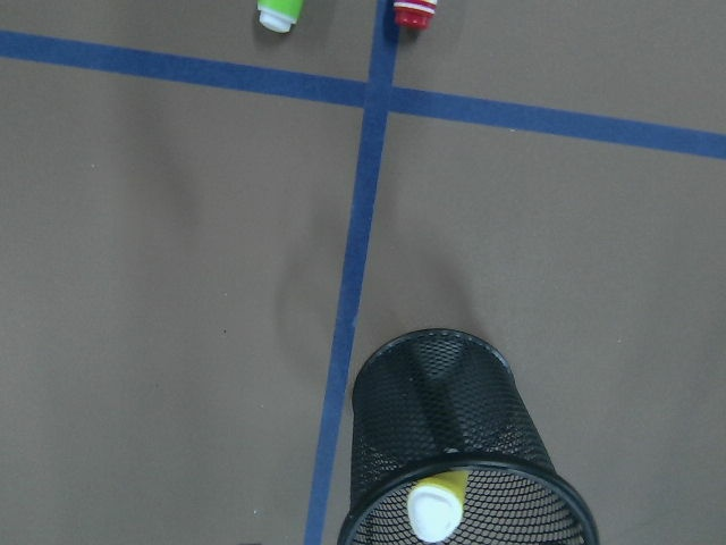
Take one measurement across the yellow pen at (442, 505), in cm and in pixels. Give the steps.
Actual size ~ 1.7 cm
Edges: (406, 502), (463, 508)
Apparent size = sqrt((463 - 406)**2 + (508 - 502)**2) = 57 px
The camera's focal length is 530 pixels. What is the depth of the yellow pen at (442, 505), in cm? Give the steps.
Distance = focal length * actual size / apparent size = 530 * 1.7 / 57 = 15.8 cm
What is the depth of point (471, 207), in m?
0.232
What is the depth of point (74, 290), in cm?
24.6
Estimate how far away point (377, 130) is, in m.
0.220
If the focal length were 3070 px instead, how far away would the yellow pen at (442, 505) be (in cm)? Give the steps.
Distance = focal length * actual size / apparent size = 3070 * 1.7 / 57 = 91.6 cm
